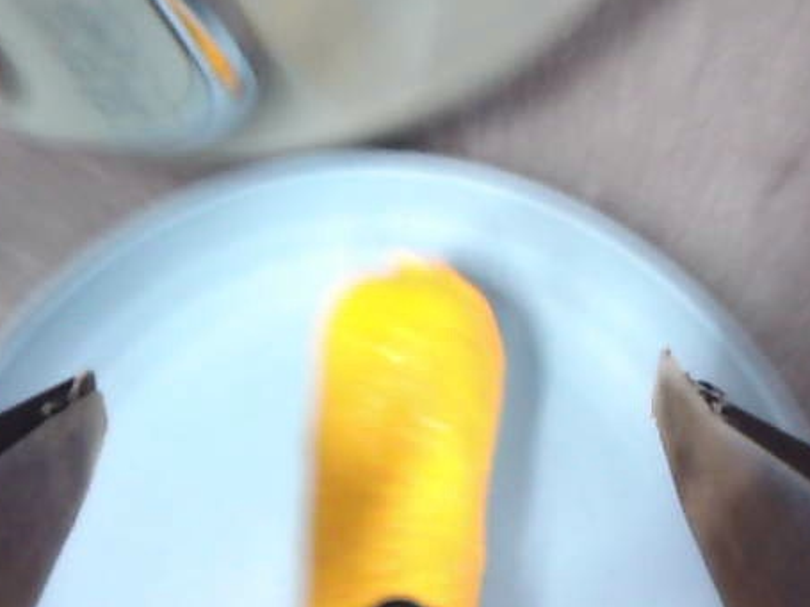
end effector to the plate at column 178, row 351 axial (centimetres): 7.0
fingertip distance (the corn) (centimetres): 3.9
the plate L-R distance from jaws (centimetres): left by 5.4
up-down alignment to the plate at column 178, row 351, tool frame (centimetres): down by 3.1
